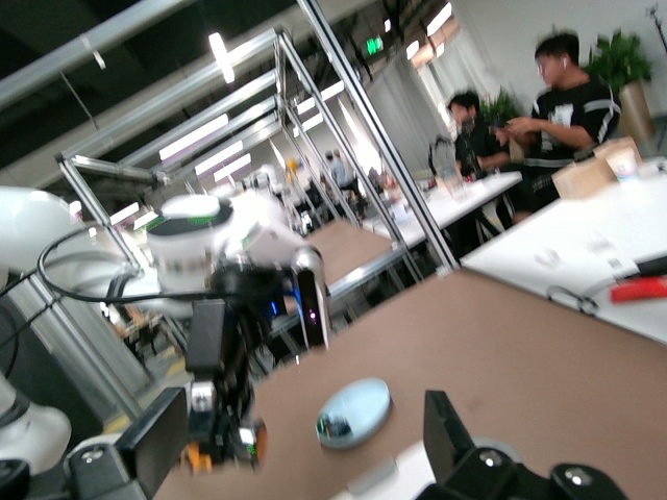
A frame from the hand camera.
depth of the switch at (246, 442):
39.0cm
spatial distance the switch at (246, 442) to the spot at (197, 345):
10.7cm
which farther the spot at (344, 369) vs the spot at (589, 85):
the spot at (589, 85)
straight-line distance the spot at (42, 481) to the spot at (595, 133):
283.4cm
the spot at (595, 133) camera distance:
232.8cm
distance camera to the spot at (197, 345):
37.9cm
